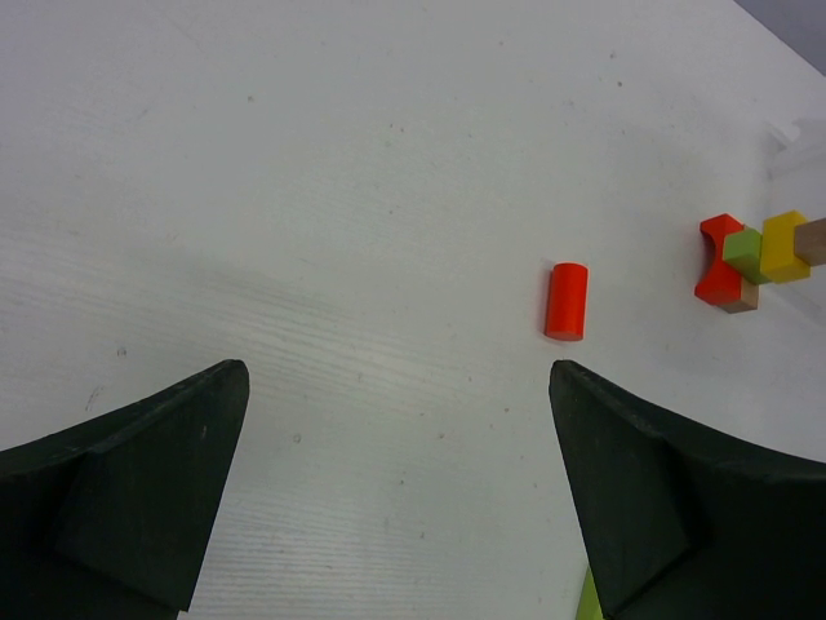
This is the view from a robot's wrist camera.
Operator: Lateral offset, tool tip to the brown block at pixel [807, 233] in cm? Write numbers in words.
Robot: Thirty-one centimetres right
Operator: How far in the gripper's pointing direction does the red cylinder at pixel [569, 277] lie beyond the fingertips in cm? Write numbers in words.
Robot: Seventeen centimetres
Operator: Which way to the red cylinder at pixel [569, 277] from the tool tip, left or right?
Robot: Right
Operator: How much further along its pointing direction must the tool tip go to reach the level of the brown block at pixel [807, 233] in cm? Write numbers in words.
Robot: Twenty-two centimetres
